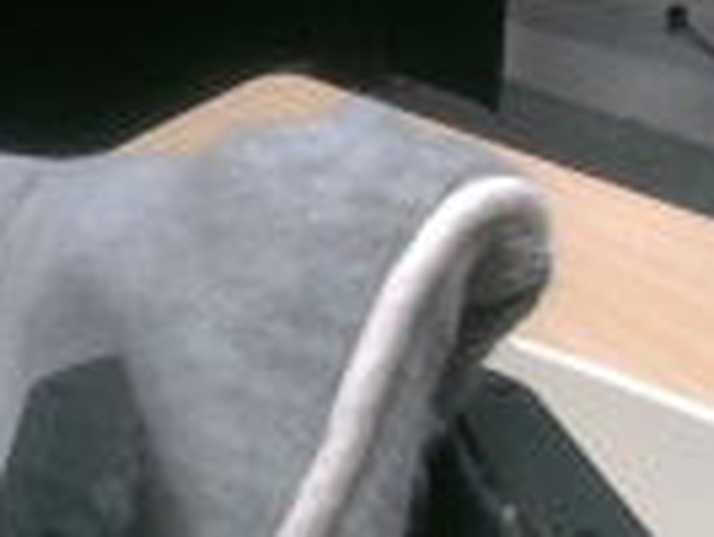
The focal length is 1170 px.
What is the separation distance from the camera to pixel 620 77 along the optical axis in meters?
2.143

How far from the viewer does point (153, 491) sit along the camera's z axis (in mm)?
91

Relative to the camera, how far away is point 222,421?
0.093 m

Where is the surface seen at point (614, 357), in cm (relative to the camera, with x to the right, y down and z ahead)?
(10.1, 3.7, 49.2)

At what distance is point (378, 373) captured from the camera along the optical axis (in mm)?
91

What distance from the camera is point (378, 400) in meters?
0.091

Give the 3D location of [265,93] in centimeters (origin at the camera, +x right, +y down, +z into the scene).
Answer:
(-5.6, -10.2, 69.9)

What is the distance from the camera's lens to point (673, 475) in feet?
1.106

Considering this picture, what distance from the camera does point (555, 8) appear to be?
2368mm

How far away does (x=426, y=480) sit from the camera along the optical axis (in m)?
0.094

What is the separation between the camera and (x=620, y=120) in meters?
2.039
